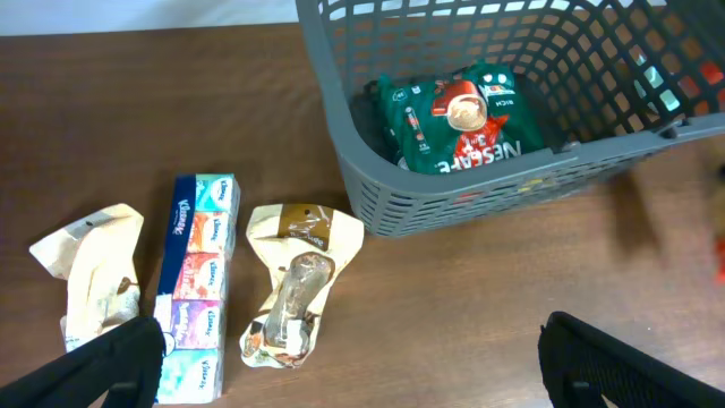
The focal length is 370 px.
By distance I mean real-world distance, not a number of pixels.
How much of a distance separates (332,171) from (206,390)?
0.323 metres

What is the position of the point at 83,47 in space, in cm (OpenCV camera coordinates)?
(-46.5, -26.2, 60.4)

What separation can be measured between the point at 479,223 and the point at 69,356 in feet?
1.737

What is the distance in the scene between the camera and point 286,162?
0.556 meters

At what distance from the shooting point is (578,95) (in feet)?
1.766

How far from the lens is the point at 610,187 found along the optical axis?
1.952 feet

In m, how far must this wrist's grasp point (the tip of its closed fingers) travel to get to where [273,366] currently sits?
0.358

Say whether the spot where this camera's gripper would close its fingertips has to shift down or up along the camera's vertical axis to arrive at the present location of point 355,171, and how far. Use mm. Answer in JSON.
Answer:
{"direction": "up", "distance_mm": 56}

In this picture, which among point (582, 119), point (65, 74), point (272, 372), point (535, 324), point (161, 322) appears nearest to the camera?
point (161, 322)

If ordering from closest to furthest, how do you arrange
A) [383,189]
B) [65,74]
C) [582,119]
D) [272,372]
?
1. [383,189]
2. [272,372]
3. [582,119]
4. [65,74]

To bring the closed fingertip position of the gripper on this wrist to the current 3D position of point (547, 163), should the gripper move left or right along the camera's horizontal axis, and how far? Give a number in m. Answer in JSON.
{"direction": "right", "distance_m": 0.133}

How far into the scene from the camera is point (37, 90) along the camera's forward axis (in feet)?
1.855

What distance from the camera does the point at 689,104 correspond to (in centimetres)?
40.2

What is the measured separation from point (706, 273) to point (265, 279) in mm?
653

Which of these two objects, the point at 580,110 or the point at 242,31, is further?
the point at 242,31

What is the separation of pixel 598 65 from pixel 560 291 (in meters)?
0.327

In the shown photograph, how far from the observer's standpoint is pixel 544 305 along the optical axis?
1.672 feet

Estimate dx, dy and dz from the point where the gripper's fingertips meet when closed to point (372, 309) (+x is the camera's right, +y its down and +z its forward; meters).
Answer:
(0.012, 0.105, 0.390)

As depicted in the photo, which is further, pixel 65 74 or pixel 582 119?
pixel 65 74

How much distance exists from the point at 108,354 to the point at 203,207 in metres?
0.410

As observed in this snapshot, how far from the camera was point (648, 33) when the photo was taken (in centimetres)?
43.7

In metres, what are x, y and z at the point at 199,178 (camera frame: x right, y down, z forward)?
(-0.211, -0.034, 0.473)

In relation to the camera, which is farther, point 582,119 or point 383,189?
point 582,119

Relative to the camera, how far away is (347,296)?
0.489m

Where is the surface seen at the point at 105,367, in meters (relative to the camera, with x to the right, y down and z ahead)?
(-0.052, 0.033, 0.073)

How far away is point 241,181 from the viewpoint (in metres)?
0.538

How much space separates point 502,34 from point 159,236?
0.561 m
